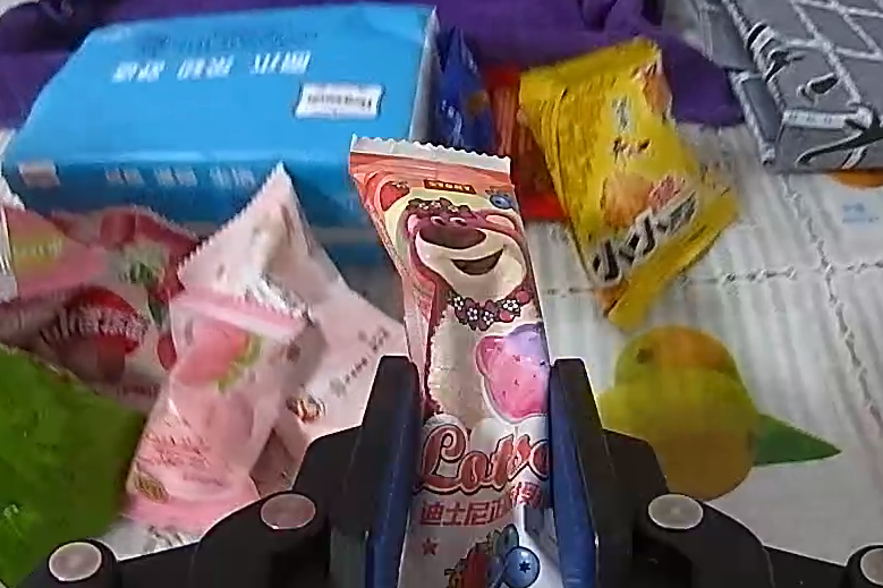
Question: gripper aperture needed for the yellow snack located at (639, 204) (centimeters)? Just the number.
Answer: 4.4

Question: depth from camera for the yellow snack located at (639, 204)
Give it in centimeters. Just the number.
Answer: 20.7

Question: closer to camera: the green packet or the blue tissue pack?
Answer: green packet

